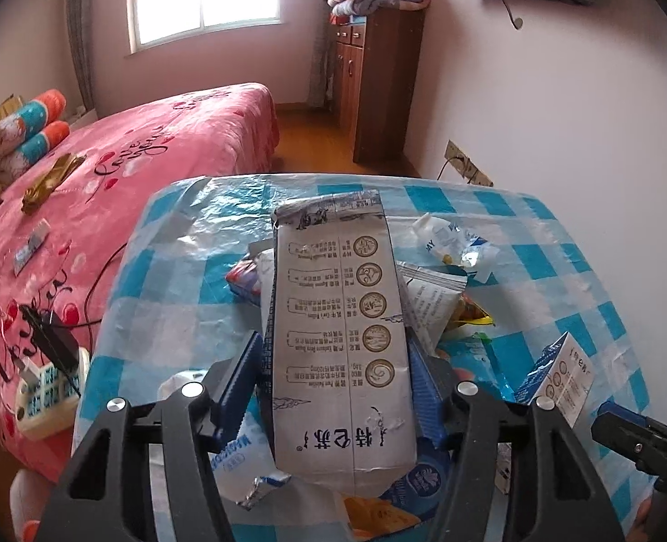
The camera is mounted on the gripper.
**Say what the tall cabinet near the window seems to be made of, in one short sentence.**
The cabinet seems to be made of reddish-brown wood.

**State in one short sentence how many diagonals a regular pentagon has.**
A regular pentagon has five diagonals.

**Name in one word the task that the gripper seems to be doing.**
Grasping

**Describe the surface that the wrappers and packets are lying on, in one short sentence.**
They are on a table covered with a blue and white checked cloth.

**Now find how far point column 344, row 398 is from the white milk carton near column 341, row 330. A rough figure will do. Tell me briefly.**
roughly 3 centimeters

